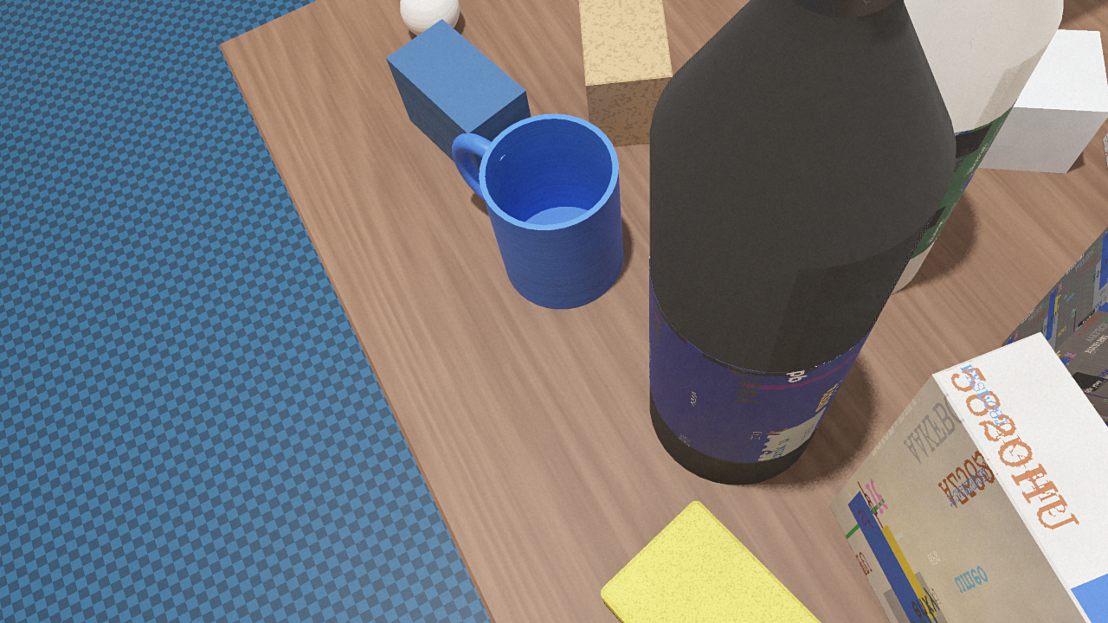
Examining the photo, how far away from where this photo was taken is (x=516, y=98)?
0.496m

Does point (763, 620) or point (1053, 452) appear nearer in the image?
point (1053, 452)

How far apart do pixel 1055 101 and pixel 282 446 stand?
3.340 ft

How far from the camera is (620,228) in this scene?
47.2cm

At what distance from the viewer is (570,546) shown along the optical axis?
0.440 m

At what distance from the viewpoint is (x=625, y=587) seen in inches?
15.87

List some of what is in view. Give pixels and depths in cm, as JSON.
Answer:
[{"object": "box", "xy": [624, 65], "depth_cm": 49.6}, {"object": "mug", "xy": [550, 191], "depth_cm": 50.9}]

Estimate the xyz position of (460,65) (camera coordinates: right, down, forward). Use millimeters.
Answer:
(-55, -145, 510)

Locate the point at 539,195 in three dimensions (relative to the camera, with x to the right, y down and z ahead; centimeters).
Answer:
(-0.8, -6.8, 51.0)

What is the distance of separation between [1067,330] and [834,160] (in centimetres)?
22.0

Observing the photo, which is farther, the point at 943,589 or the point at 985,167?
the point at 985,167

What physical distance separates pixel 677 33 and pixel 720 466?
1.007 feet

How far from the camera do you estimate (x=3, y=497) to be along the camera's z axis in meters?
1.202

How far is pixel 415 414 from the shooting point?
1.573ft

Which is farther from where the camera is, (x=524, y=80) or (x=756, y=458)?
(x=524, y=80)

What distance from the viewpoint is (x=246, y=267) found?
1.329m

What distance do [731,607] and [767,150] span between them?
24.8 cm

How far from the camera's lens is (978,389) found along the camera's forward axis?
27.3cm
